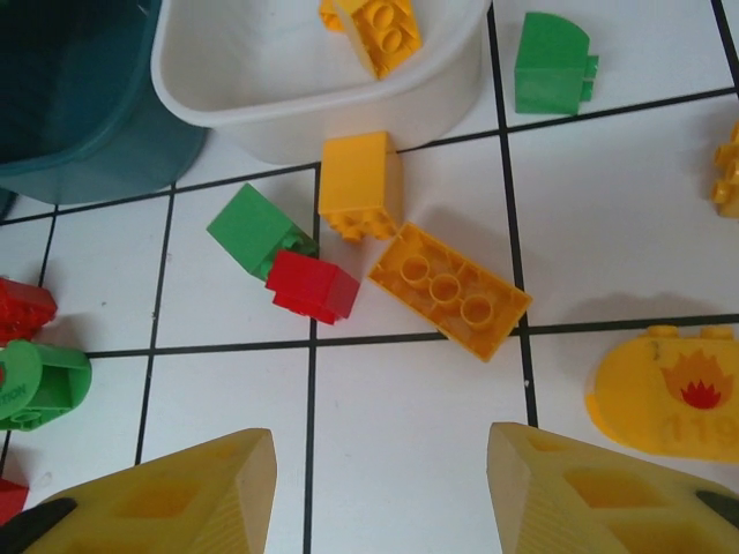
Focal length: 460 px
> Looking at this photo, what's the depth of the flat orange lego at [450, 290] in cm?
About 19.3 centimetres
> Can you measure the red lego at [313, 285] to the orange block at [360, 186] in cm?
About 5.0 centimetres
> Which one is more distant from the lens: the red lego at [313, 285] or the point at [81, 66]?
The point at [81, 66]
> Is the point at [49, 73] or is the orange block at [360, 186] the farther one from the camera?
The point at [49, 73]
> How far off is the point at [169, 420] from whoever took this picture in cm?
About 24.0 centimetres
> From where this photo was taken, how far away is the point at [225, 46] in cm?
About 26.8 centimetres
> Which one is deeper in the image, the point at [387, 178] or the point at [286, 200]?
The point at [286, 200]
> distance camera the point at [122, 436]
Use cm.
About 24.7 centimetres
